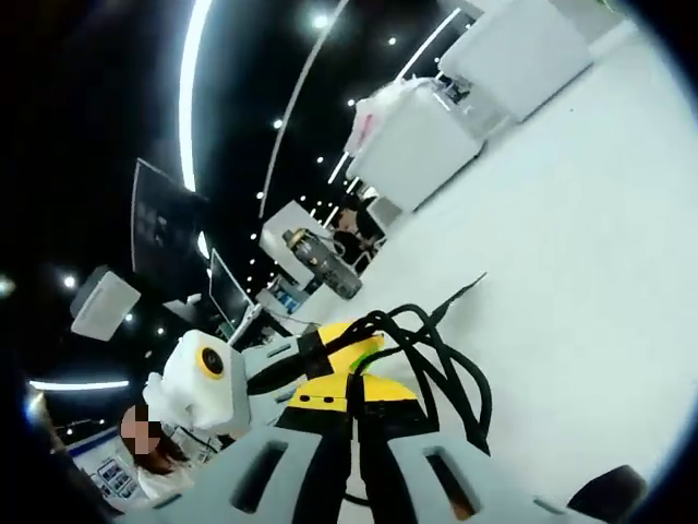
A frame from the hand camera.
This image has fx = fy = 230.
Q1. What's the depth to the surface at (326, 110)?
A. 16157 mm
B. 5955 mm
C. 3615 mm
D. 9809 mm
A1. C. 3615 mm

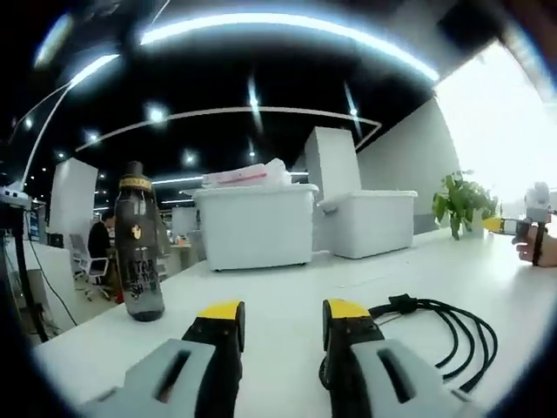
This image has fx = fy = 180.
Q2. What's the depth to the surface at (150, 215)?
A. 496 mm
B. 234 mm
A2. B. 234 mm

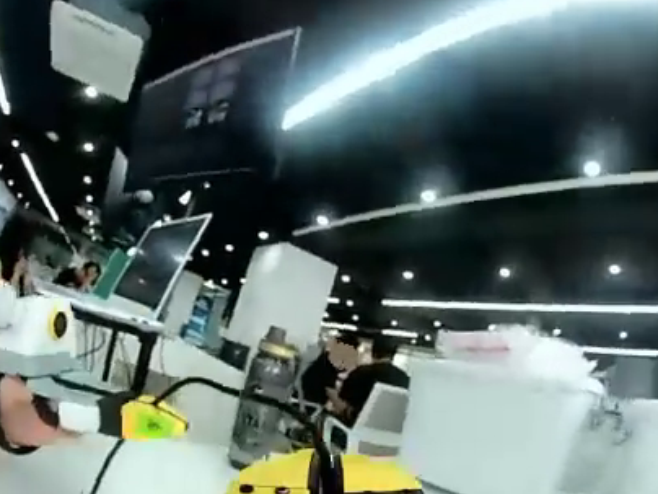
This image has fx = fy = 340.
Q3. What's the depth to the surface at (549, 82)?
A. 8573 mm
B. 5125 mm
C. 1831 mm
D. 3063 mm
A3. C. 1831 mm

